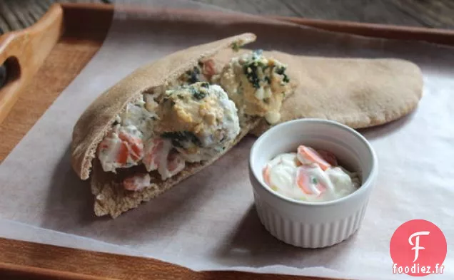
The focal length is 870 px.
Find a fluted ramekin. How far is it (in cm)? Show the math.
Pixel: (312, 214)
Endpoints: (305, 246), (320, 120)
Apparent span = sqrt((320 - 305)^2 + (246 - 120)^2) = 127 px
True span: about 7.2 cm
Depth = focal length * true span / apparent span = 870 * 7.2 / 127 = 49.3 cm
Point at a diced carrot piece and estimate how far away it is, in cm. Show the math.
Pixel: (313, 157)
Endpoints: (298, 147), (329, 167)
Apparent span = sqrt((329 - 298)^2 + (167 - 147)^2) = 37 px
True span: about 2.1 cm
Depth = focal length * true span / apparent span = 870 * 2.1 / 37 = 49.4 cm
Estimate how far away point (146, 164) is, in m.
0.531
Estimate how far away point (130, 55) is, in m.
0.666
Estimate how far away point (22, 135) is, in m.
0.583
